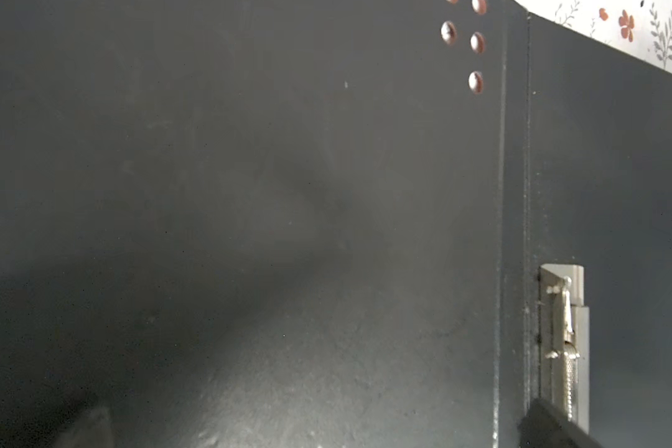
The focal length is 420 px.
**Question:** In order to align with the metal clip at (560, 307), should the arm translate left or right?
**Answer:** right

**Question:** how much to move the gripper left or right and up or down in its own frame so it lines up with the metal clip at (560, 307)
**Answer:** right 111 mm, then down 44 mm

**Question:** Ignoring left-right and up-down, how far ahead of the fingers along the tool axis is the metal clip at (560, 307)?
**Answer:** 82 mm

